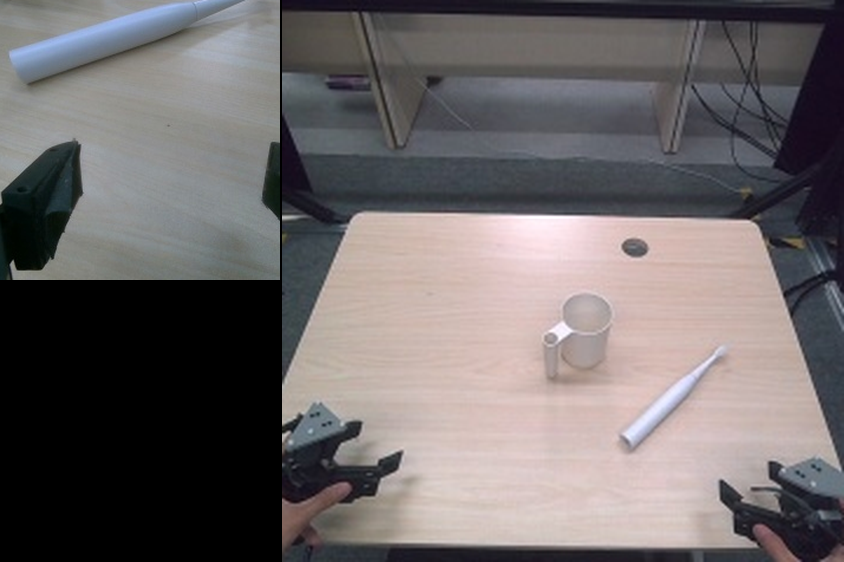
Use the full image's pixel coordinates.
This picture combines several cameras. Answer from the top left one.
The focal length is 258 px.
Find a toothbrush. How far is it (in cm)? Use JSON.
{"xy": [116, 35], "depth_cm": 20.1}
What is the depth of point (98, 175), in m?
0.156
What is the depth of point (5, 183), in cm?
15.8
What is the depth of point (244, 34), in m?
0.220
